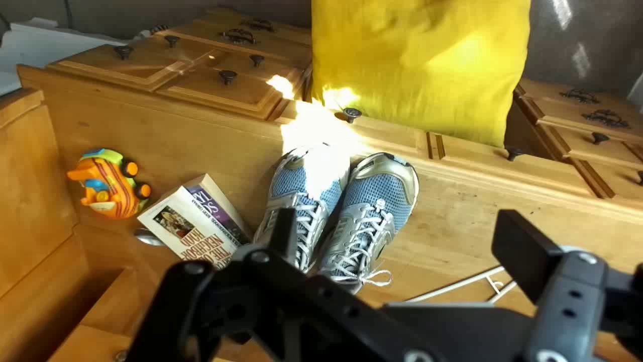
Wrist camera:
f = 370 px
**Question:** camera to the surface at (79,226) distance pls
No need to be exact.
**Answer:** 71 centimetres from the camera.

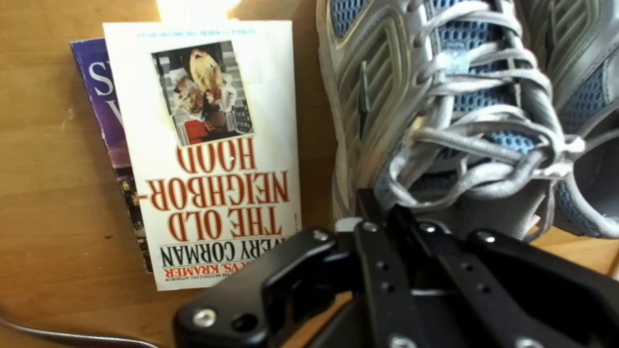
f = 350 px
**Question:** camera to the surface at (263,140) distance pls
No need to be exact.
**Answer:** 23 centimetres from the camera.

